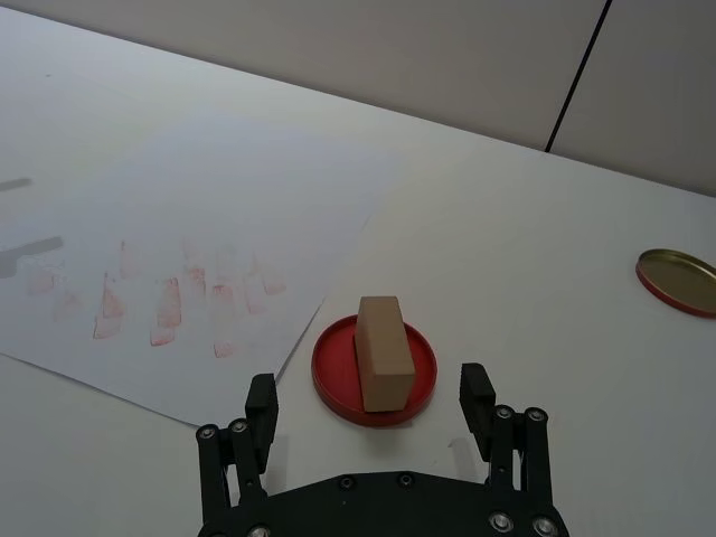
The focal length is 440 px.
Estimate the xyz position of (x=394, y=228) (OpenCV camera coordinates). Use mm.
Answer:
(29, -30, 335)

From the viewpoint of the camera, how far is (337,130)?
43.8cm

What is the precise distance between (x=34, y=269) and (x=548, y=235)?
1.166 ft

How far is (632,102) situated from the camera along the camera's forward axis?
1.307 ft

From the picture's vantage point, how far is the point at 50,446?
0.185m

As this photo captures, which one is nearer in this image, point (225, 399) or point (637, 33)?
point (225, 399)

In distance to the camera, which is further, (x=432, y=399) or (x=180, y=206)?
(x=180, y=206)

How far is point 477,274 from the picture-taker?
0.308 meters

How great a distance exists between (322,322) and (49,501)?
146 millimetres

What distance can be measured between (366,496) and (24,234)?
28.4 centimetres

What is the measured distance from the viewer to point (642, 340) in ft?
0.915

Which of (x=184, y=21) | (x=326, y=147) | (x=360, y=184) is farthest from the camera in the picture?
(x=184, y=21)

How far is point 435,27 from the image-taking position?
42.2 cm

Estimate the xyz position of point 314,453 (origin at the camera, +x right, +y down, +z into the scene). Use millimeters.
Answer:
(-18, 83, 197)

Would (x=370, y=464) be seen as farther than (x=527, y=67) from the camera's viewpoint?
No

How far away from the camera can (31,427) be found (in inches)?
7.48

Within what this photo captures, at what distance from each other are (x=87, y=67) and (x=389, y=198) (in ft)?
1.250

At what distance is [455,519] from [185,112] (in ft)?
1.432

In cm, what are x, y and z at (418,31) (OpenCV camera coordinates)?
(6.2, -23.3, 43.0)

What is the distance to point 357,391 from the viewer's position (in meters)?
0.218

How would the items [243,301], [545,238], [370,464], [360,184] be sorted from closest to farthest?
1. [370,464]
2. [243,301]
3. [545,238]
4. [360,184]

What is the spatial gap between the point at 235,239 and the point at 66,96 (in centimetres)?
27.9

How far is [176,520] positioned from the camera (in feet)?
0.560
